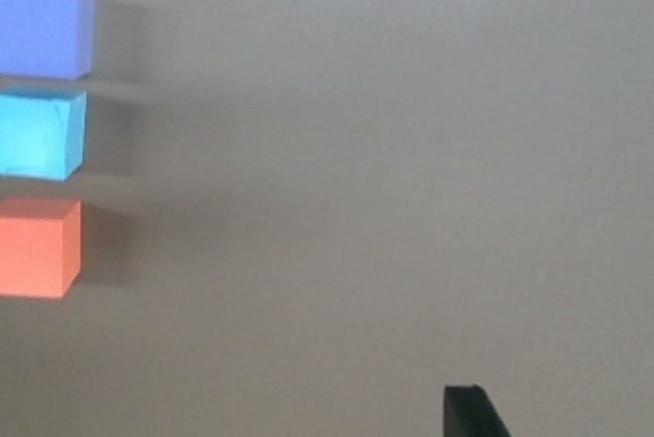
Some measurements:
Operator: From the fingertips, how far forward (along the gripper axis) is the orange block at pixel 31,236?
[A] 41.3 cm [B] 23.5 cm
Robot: A
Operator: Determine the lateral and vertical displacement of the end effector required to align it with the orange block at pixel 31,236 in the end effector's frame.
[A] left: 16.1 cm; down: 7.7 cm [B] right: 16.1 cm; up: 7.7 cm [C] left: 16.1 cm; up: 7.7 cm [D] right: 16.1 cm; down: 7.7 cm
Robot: A
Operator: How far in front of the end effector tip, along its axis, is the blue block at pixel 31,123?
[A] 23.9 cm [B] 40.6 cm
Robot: B
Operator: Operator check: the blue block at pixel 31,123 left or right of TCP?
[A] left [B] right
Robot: A
